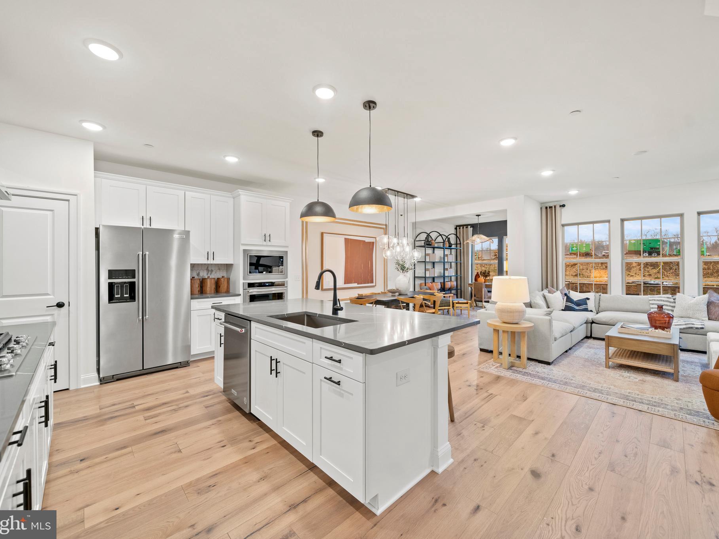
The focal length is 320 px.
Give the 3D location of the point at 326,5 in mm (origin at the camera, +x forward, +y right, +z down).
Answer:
(1725, -169, -1396)

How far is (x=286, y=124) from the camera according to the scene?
3.14m

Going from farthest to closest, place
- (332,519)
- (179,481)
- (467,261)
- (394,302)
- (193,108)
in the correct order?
(467,261) > (394,302) > (193,108) > (179,481) > (332,519)

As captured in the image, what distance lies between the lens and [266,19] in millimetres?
1839

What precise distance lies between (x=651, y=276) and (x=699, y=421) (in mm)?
4402

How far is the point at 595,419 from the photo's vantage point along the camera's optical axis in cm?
263

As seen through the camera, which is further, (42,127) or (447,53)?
(42,127)

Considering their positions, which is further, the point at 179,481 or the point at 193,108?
the point at 193,108

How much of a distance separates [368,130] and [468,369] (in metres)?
3.00

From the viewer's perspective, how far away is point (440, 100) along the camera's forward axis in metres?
2.64

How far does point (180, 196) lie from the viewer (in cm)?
444

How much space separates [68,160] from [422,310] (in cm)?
546

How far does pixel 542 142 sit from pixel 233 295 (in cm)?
439

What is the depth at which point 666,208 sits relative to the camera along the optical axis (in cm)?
546

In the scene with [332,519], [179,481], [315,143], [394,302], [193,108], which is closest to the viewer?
[332,519]

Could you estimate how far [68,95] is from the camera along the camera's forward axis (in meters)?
2.66

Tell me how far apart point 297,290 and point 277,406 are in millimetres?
3836

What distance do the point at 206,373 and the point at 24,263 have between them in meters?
2.02

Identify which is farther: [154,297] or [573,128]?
[154,297]

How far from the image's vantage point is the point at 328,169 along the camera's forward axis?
15.0ft

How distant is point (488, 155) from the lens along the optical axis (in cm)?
394

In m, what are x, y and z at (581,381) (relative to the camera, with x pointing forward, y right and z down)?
(3.42, 2.41, 1.22)

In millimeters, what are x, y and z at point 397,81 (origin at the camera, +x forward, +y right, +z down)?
(2388, 286, -1388)
